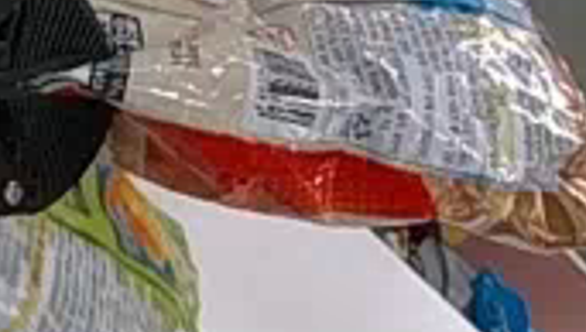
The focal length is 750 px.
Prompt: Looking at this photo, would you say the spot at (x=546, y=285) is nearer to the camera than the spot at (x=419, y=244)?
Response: no

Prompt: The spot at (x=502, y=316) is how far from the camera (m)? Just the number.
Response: 2.40

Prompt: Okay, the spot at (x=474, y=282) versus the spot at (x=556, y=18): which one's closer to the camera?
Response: spot at (x=556, y=18)

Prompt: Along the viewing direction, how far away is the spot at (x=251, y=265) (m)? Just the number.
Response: 0.54

